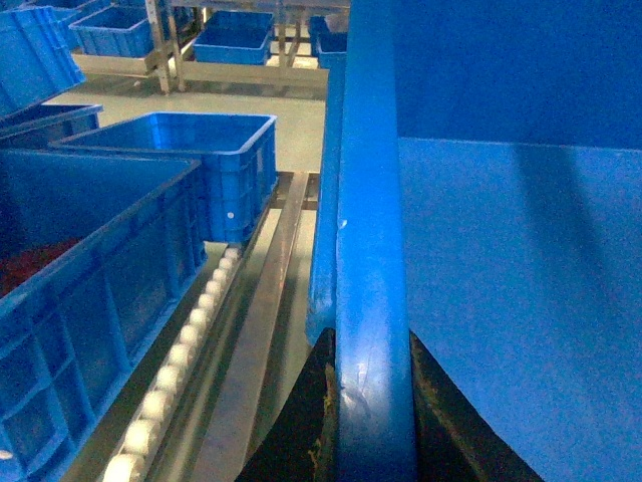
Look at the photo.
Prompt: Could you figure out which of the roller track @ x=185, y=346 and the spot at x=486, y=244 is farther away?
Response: roller track @ x=185, y=346

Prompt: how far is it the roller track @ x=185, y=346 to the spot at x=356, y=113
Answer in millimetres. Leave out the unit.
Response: 432

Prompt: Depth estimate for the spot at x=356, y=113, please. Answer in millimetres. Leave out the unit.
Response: 118

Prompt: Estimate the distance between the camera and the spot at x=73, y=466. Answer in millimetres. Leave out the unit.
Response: 397

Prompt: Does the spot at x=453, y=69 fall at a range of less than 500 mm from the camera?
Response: Yes.

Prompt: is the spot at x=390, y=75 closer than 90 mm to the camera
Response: No.

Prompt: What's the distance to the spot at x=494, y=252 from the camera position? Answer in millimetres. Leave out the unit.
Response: 280

